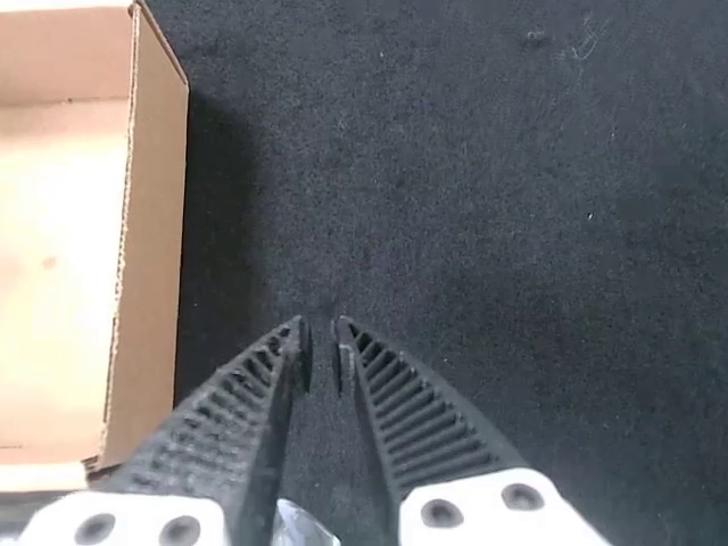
Tell me the distance from the viewpoint to the spot at pixel (148,329). Roughly is fine. -> That's 0.17 m.
Hey, which is nearer the camera, the spot at pixel (290,377) or the spot at pixel (258,142)? -> the spot at pixel (290,377)
Give the 3D distance separating the spot at pixel (681,453) and the spot at pixel (590,279). Roughly is fine. -> roughly 0.07 m
